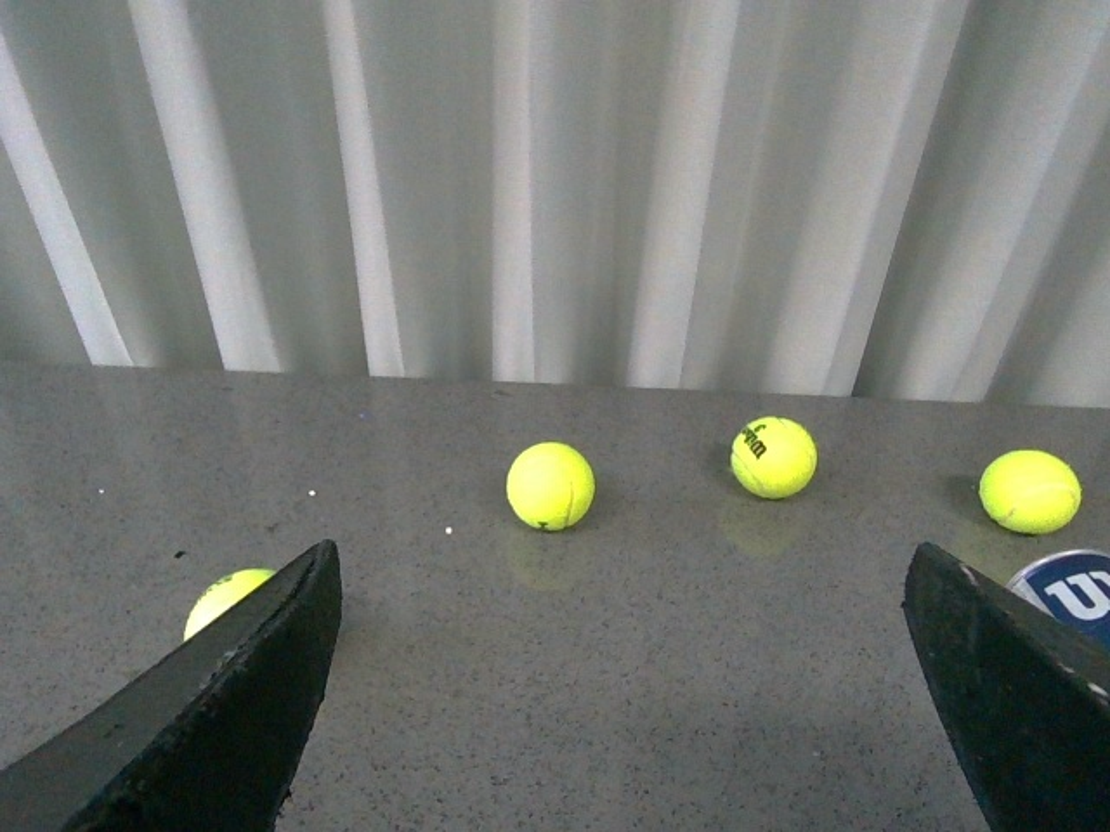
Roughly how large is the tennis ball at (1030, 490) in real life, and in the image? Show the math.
True size ~ 6.6 cm
Opposite edges: (1030, 449), (1030, 533)
Size in the image = 533 - 449 = 84 px
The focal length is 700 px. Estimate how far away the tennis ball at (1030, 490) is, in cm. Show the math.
Distance from the camera = focal length * true size / size in the image = 700 * 6.6 / 84 = 55.0 cm
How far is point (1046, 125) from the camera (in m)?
0.589
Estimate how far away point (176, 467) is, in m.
0.580
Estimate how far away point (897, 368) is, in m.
0.749
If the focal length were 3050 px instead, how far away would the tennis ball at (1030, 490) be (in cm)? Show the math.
Distance from the camera = focal length * true size / size in the image = 3050 * 6.6 / 84 = 239.6 cm
